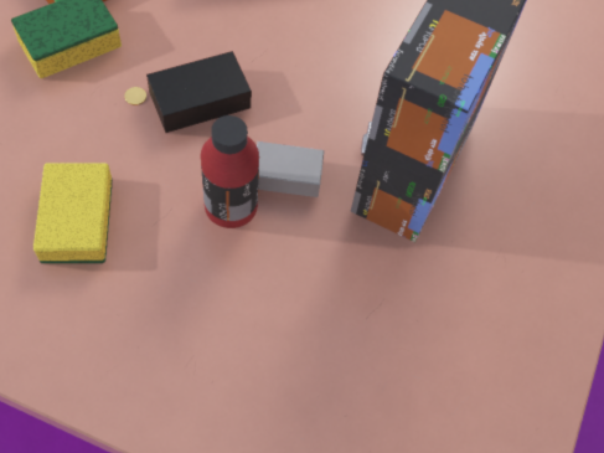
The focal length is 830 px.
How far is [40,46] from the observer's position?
2.721 feet

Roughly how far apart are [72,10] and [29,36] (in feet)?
0.17

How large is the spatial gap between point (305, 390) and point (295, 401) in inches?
0.51

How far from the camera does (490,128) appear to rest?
860 mm

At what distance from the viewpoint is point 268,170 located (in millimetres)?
789

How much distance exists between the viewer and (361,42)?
90.2 centimetres

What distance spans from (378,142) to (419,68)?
0.288 feet

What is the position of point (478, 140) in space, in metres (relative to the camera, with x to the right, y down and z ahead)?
(0.181, -0.088, 0.852)

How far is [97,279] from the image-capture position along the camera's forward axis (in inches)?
29.68

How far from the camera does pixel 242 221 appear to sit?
2.560ft

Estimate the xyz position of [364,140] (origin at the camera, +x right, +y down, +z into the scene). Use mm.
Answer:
(62, -86, 831)

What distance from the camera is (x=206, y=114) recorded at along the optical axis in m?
0.83

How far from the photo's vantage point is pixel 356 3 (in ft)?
3.05

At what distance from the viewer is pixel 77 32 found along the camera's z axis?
84.0 centimetres

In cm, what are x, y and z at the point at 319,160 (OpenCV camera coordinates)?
(1.7, -6.3, 79.8)
